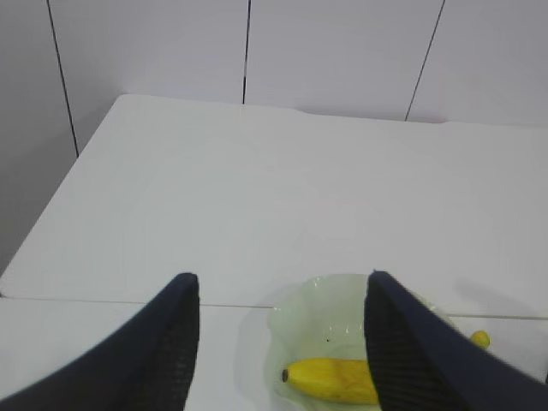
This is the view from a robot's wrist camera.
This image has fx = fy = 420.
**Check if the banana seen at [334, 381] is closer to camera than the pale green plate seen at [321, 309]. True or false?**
True.

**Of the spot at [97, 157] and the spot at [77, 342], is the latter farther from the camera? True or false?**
False.

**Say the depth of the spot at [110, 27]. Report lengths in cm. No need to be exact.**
85 cm.

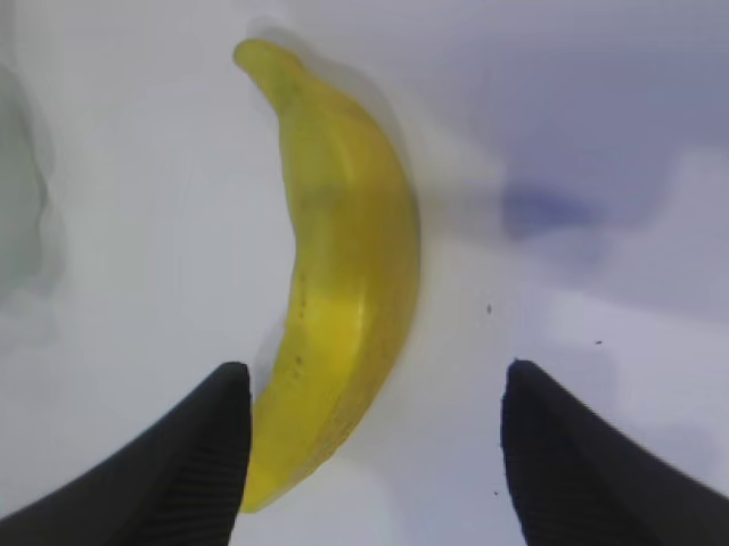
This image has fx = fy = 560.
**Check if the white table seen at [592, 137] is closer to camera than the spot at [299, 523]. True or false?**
True.

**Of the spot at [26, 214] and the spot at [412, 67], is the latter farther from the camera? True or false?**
False.

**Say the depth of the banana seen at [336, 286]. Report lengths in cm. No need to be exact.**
16 cm.

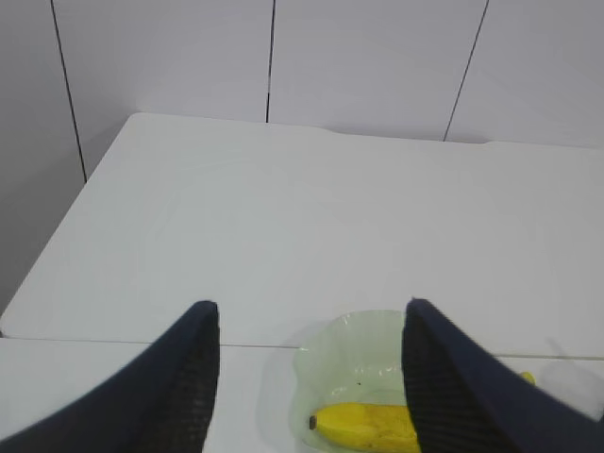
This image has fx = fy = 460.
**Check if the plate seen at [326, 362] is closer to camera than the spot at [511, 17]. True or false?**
True.

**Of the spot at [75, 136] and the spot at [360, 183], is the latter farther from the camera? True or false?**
False.

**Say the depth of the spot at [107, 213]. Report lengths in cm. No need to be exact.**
67 cm.

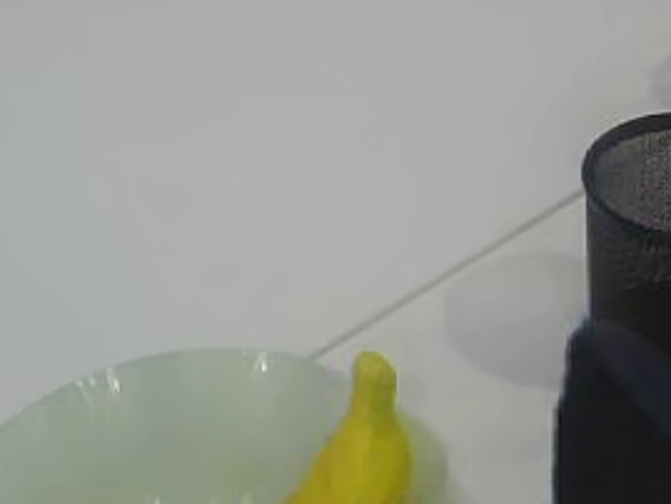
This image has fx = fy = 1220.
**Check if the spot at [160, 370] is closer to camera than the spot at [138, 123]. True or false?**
True.

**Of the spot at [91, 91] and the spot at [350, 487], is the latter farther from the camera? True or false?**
False.

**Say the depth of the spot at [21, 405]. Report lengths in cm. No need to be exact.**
60 cm.

